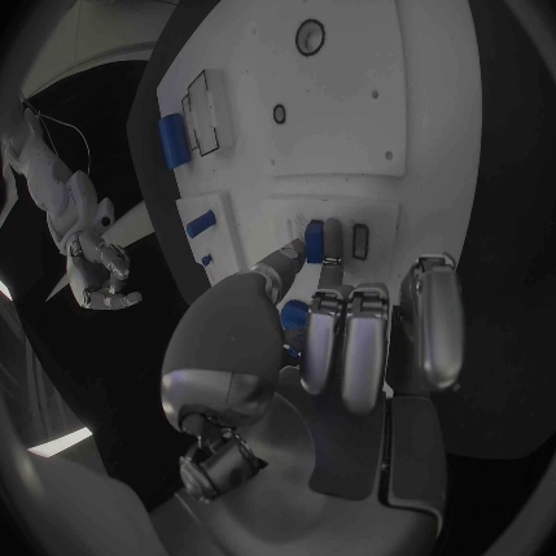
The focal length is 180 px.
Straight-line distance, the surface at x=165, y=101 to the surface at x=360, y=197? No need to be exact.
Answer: Approx. 309 millimetres
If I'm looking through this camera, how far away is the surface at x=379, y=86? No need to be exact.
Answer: Approx. 65 millimetres
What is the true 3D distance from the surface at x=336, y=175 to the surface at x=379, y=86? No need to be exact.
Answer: Approx. 59 millimetres
